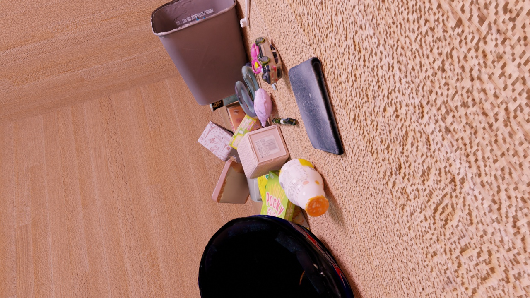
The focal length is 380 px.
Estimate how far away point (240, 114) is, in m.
1.084
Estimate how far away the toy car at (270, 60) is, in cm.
62.9
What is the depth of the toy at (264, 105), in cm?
81.5
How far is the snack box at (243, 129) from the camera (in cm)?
95.9
